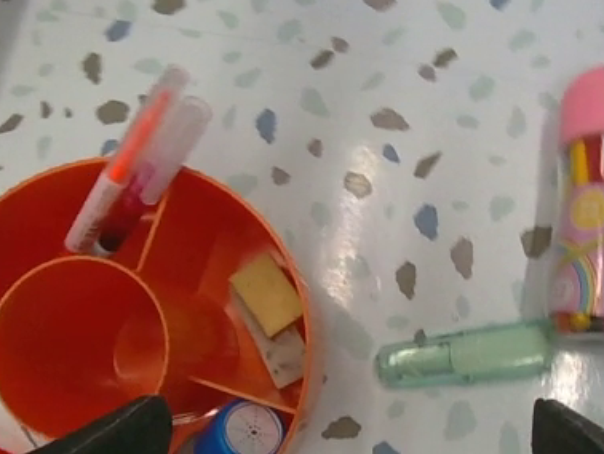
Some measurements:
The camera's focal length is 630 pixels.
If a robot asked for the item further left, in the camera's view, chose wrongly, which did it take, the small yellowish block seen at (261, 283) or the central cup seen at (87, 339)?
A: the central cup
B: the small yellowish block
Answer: B
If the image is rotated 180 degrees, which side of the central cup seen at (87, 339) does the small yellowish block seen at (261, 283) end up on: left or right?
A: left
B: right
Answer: A
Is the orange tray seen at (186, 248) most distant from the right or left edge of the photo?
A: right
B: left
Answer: A
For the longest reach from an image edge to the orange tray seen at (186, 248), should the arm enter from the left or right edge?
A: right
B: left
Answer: A
